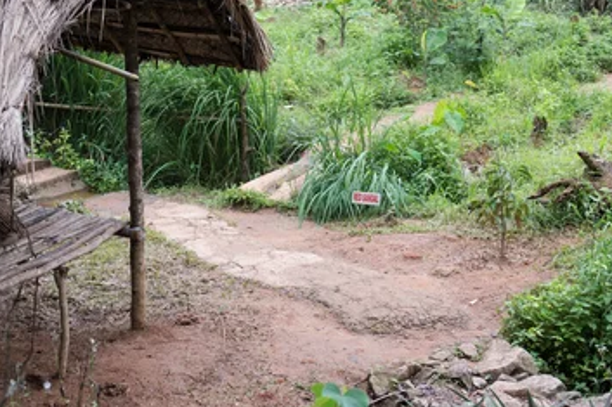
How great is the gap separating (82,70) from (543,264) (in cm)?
475

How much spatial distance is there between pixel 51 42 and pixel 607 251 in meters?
3.37

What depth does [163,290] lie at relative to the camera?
6593 mm

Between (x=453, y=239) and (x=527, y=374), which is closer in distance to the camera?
(x=527, y=374)

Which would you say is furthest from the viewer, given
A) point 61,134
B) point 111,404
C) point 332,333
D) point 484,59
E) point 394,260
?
point 484,59

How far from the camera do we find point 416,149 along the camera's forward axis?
28.6ft

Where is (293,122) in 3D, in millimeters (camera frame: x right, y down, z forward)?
(-114, -764, 9748)

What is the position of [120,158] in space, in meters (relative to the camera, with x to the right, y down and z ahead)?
(-1.69, -0.41, 9.42)

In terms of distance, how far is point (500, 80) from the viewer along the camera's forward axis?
34.8ft

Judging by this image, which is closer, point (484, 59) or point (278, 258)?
point (278, 258)

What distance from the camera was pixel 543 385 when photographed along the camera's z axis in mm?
4991

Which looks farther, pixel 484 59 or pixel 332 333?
pixel 484 59

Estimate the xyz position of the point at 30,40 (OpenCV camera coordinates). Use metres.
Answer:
(-1.10, -0.65, 4.09)

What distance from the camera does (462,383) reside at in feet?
16.7

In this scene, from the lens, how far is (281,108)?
1009 centimetres

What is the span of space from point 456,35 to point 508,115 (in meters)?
1.94

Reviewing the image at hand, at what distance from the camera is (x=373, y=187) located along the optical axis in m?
8.20

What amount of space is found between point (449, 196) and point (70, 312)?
3.43 meters

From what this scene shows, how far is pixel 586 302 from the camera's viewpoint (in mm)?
5564

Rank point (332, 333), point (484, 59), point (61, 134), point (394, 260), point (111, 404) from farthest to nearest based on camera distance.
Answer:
1. point (484, 59)
2. point (61, 134)
3. point (394, 260)
4. point (332, 333)
5. point (111, 404)

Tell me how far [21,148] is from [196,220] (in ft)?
13.9

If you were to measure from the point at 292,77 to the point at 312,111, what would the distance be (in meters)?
0.86

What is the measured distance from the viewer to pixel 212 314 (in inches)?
242
